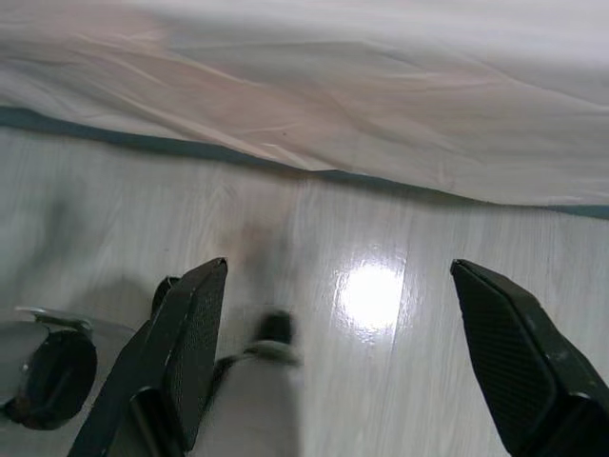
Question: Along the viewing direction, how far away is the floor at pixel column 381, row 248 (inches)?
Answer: 27.2 in

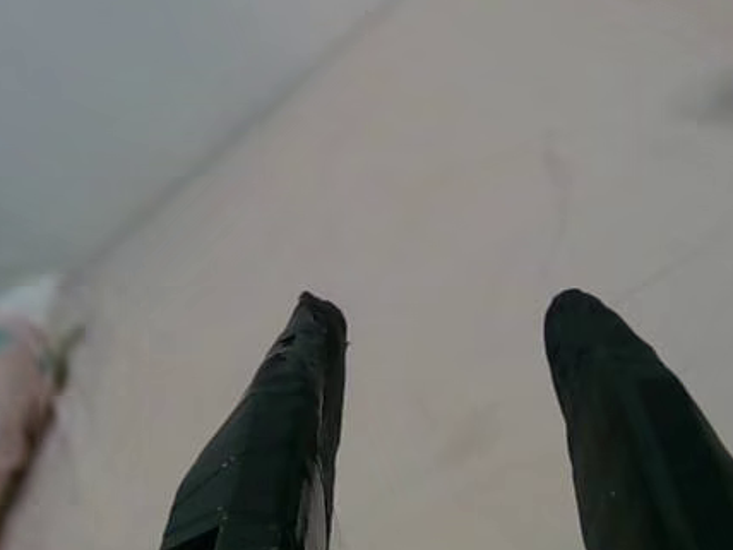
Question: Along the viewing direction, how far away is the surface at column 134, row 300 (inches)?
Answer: 31.4 in

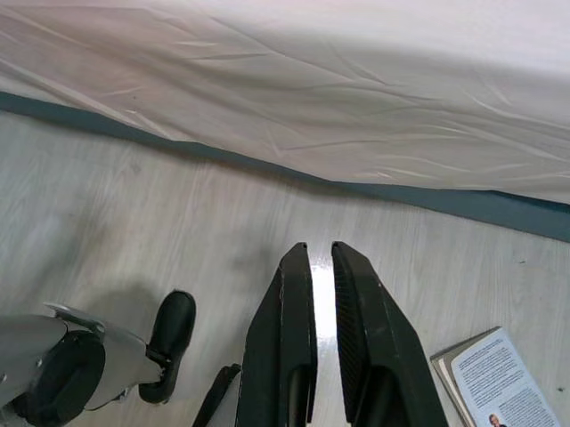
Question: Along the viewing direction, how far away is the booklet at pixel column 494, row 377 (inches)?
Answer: 24.9 in

